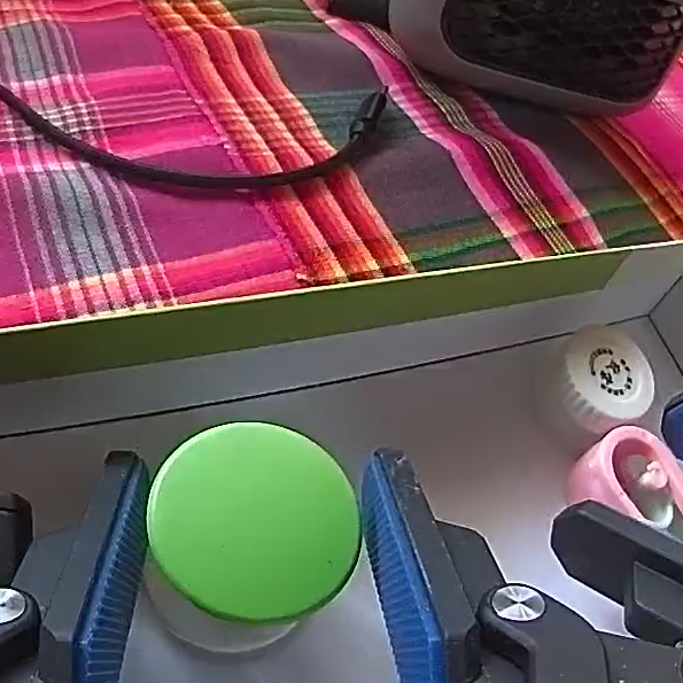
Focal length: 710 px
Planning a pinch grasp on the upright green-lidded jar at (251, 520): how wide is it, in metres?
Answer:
0.032 m.
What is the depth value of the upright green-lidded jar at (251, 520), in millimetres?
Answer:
101 mm.
